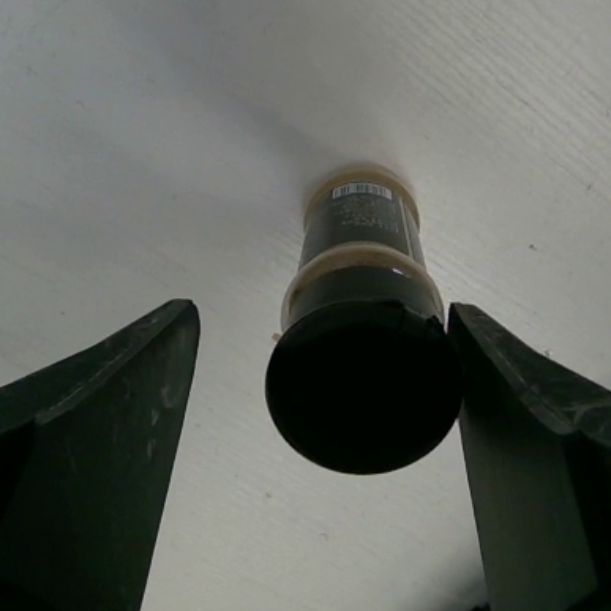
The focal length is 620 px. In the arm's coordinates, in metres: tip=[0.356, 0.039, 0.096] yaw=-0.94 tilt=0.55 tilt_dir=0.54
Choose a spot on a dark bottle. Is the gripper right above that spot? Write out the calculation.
Dark bottle: pixel (357, 240)
Where the gripper would land: (319, 315)
Error right in the picture: about 0.010 m
Error up in the picture: about 0.014 m
Picture right, in the arm's axes = (cos(yaw), sin(yaw)) = (cos(-0.94), sin(-0.94)) = (0.590, -0.808)
Picture up, in the arm's axes = (-sin(yaw), cos(yaw)) = (0.808, 0.590)
Move = error right * picture right + error up * picture up = 0.010 * (0.590, -0.808) + 0.014 * (0.808, 0.590) = (0.017, 0.000) m
Goal = tip + move = (0.356, 0.039) + (0.017, 0.000) = (0.373, 0.039) m
Length of the move = sqrt(0.017^2 + 0.000^2) = 0.017 m
Lined up (within 0.02 m)? 0.017 < 0.02, so yes
